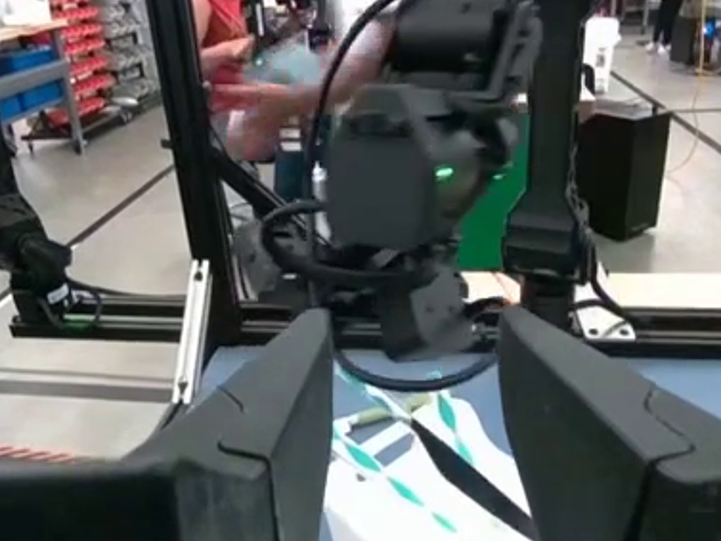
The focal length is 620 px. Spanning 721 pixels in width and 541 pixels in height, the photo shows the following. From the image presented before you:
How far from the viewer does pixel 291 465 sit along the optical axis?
0.07 m

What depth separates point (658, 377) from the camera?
2.022ft

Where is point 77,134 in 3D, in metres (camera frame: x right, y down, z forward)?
(-2.219, -1.065, 4.756)

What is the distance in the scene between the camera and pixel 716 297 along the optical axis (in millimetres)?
735

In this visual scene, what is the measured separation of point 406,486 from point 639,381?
1.155ft

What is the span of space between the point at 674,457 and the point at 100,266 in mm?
3200

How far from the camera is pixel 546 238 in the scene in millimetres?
606

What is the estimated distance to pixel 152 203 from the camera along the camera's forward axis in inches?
147.80

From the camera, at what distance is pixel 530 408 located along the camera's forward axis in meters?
0.09

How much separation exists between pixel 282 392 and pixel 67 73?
5.33 meters

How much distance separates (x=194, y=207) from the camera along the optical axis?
0.67m

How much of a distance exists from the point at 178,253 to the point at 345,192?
291.7 centimetres

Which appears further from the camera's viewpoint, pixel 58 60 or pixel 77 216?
pixel 58 60

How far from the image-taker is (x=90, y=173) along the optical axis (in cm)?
438.5

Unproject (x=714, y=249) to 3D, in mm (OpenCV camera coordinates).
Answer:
(1571, -96, 2786)

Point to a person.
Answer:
(226, 16)

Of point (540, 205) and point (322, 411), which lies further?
point (540, 205)
